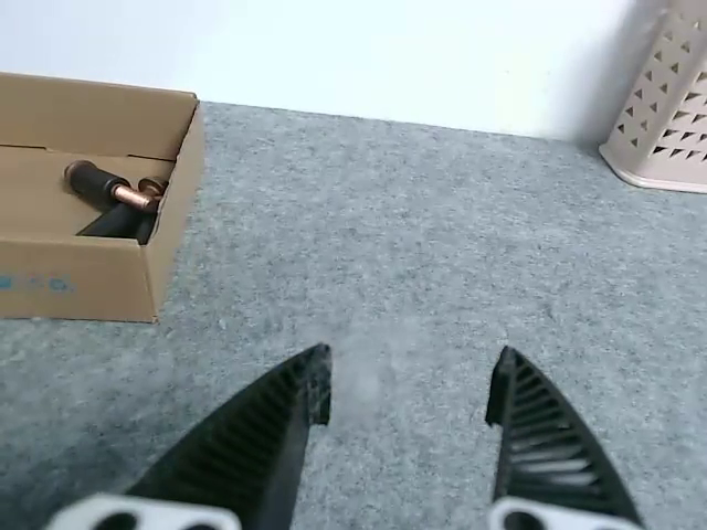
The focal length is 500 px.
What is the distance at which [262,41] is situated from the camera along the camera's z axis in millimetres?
403

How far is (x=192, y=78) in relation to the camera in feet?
1.376

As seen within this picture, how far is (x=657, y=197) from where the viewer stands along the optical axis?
1.411 ft

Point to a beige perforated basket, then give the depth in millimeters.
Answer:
[663,110], 402 millimeters

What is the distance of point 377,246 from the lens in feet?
1.051

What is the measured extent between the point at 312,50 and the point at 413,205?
0.164 meters

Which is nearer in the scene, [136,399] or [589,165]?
[136,399]

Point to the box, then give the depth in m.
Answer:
(101, 254), 0.221 m

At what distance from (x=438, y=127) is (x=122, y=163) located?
271 millimetres

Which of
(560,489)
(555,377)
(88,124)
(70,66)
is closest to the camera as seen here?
(560,489)

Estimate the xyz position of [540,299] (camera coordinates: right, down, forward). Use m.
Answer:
(0.107, 0.021, 0.307)

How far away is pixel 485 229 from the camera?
0.354 m

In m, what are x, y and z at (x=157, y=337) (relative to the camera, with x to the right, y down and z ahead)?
(-0.101, 0.035, 0.242)

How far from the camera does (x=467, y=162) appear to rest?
0.423m

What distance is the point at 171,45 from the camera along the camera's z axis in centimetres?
39.9

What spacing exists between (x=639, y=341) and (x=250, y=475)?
0.274m

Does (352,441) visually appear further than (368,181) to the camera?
No

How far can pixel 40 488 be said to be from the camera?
18.4 cm

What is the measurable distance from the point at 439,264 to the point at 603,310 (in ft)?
0.342
